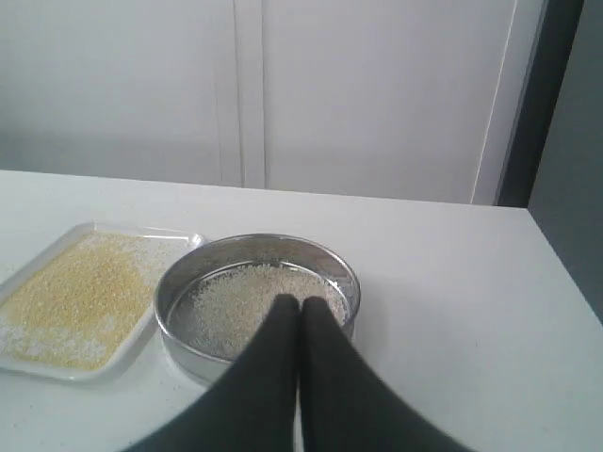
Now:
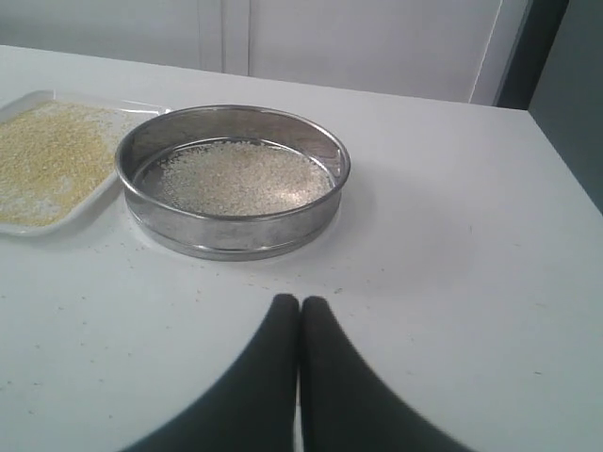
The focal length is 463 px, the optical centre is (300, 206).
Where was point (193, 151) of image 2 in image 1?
[219, 278]
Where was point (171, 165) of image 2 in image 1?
[200, 295]
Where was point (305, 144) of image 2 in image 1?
[320, 262]
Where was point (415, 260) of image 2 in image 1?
[427, 384]
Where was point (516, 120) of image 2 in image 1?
[516, 219]
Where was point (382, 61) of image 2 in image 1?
[389, 153]
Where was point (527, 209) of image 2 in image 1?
[530, 320]
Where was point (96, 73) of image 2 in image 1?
[131, 198]
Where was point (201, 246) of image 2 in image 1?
hidden
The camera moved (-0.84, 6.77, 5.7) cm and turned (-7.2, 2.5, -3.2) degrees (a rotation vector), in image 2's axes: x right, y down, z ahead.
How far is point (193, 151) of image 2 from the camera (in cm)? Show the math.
In image 1: (219, 278)
Lens distortion: small
With the camera's turn undone = (219, 278) rotated by (7.2, -2.5, 3.2) degrees = (197, 214)
Disparity in y = 214 − 151 = 63 px
Pixels from centre = 214 − 206 = 8 px
Depth = (focal length × move down − pixels from centre × move ahead) ÷ disparity = (463 × 6.77 − 8 × 5.7) ÷ 63 = (3134.51 − 45.6) ÷ 63 = 3088.91 ÷ 63 = 49.0 cm
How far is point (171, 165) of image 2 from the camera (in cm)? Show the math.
In image 1: (200, 295)
Lens distortion: small
With the camera's turn undone = (200, 295) rotated by (7.2, -2.5, 3.2) degrees = (177, 230)
Disparity in y = 230 − 165 = 65 px
Pixels from centre = 230 − 206 = 24 px
Depth = (focal length × move down − pixels from centre × move ahead) ÷ disparity = (463 × 6.77 − 24 × 5.7) ÷ 65 = (3134.51 − 136.8) ÷ 65 = 2997.71 ÷ 65 = 46.1 cm
